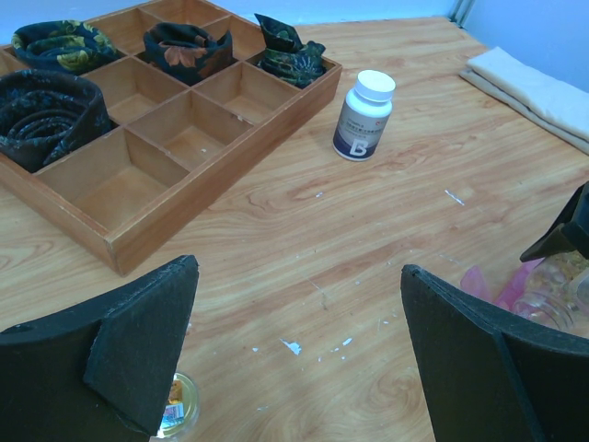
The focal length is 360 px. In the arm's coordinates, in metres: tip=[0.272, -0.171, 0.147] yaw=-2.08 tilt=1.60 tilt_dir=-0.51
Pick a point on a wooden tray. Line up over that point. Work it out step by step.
Wooden tray: at (180, 143)
Going straight down, the gripper lands at: (269, 377)
Offset right in the picture: about -0.111 m
Offset up in the picture: about 0.223 m
Picture right, in the arm's axes = (cos(yaw), sin(yaw)) = (cos(-2.08), sin(-2.08)) = (-0.487, -0.873)
Picture up, in the arm's axes = (-sin(yaw), cos(yaw)) = (0.873, -0.487)
Move = offset right * picture right + offset up * picture up = -0.111 * (-0.487, -0.873) + 0.223 * (0.873, -0.487) = (0.249, -0.012) m
Target = tip + move = (0.272, -0.171) + (0.249, -0.012) = (0.521, -0.183) m
Length of the move = sqrt(0.249^2 + (-0.012)^2) = 0.249 m
Already lined up (within 0.02 m)? 0.249 >= 0.02, so no
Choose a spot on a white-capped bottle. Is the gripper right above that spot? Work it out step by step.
White-capped bottle: at (366, 110)
Going straight down, the gripper lands at: (269, 377)
Offset right in the picture: about 0.073 m
Offset up in the picture: about 0.240 m
Picture right, in the arm's axes = (cos(yaw), sin(yaw)) = (cos(-2.08), sin(-2.08)) = (-0.487, -0.873)
Picture up, in the arm's axes = (-sin(yaw), cos(yaw)) = (0.873, -0.487)
Move = offset right * picture right + offset up * picture up = 0.073 * (-0.487, -0.873) + 0.240 * (0.873, -0.487) = (0.174, -0.181) m
Target = tip + move = (0.272, -0.171) + (0.174, -0.181) = (0.446, -0.352) m
Length of the move = sqrt(0.174^2 + (-0.181)^2) = 0.251 m
Lined up (within 0.02 m)? 0.251 >= 0.02, so no
